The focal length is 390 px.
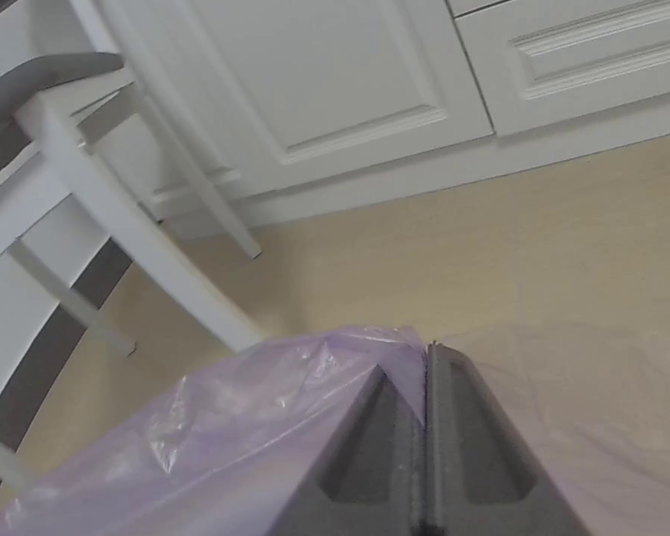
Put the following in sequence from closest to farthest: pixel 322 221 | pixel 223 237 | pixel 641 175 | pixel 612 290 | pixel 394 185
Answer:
pixel 612 290 < pixel 641 175 < pixel 394 185 < pixel 322 221 < pixel 223 237

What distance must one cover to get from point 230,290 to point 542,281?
1.759ft

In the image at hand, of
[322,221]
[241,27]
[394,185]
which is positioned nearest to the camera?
[241,27]

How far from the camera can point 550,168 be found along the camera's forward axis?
1.649 feet

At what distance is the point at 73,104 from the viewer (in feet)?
0.903

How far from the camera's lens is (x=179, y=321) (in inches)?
30.01

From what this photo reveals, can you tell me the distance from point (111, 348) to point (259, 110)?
0.613 meters

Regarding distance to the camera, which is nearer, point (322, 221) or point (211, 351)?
point (211, 351)

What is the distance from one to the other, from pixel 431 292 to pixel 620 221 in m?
0.254

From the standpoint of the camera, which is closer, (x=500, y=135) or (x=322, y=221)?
(x=500, y=135)

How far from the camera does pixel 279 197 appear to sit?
73.5 centimetres

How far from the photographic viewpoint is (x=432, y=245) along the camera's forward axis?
0.548 m

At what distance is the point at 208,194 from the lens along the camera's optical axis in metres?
0.669

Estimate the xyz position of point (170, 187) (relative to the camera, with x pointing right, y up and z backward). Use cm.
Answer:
(-35.3, 15.3, -80.6)

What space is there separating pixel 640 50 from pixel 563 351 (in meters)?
0.362

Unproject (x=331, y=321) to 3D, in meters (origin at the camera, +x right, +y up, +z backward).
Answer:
(-0.005, -0.074, -0.559)

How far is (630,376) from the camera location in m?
0.281

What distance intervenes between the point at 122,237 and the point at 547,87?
48.5 cm

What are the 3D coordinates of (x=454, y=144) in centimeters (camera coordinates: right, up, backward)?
(17.3, 17.5, -52.9)

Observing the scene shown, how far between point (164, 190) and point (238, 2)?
1.582 ft

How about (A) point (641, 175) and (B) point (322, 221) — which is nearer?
(A) point (641, 175)

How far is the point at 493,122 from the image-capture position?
466 millimetres

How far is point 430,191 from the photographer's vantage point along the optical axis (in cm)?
62.0
